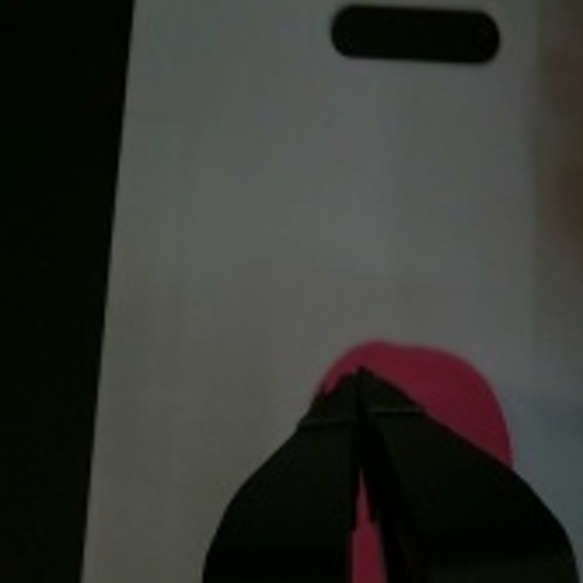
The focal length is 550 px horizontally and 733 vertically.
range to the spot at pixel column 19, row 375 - 243 mm
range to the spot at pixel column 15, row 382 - 242 mm
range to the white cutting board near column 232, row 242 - 244 mm
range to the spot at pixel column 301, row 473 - 92 mm
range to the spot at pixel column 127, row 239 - 249 mm
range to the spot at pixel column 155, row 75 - 264 mm
